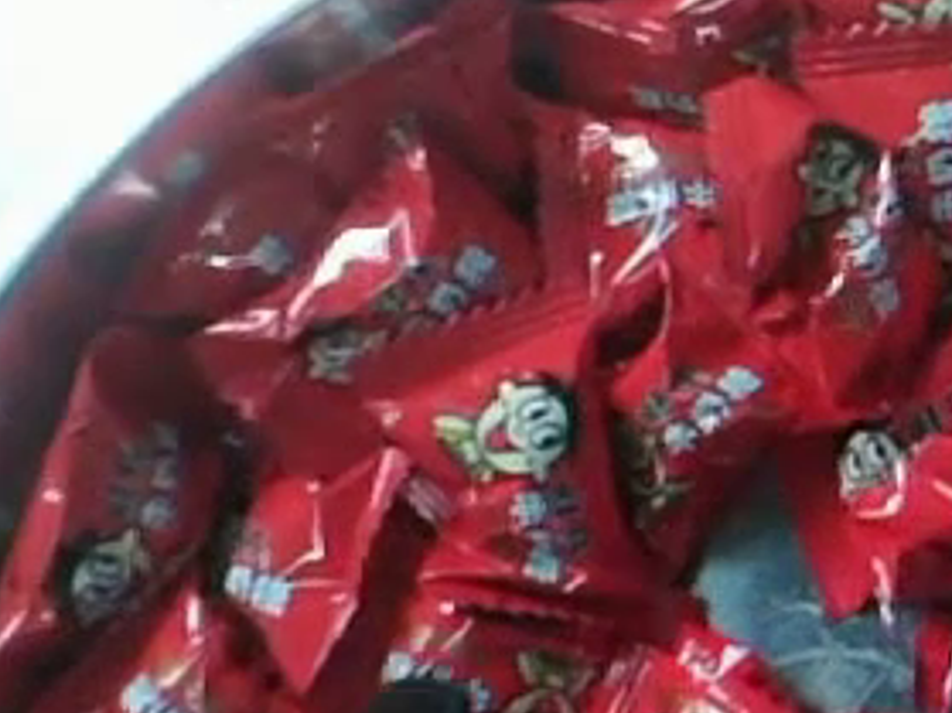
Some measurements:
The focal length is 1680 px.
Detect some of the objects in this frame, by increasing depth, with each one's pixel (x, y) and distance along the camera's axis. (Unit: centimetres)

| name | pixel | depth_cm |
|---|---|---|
| red candy wrapper | [813, 213] | 18.5 |
| red candy wrapper | [503, 414] | 18.7 |
| red candy wrapper | [421, 243] | 19.1 |
| red candy wrapper | [295, 568] | 19.5 |

